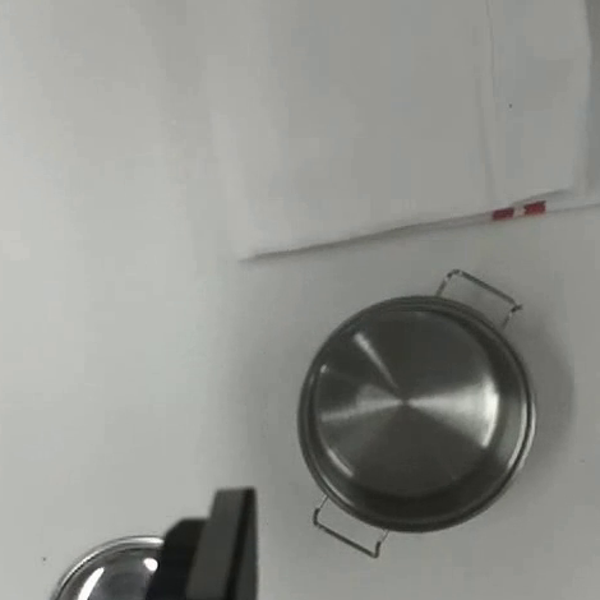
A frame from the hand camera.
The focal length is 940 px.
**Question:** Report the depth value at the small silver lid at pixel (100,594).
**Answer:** 435 mm.

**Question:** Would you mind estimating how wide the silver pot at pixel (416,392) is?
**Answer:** 105 mm.

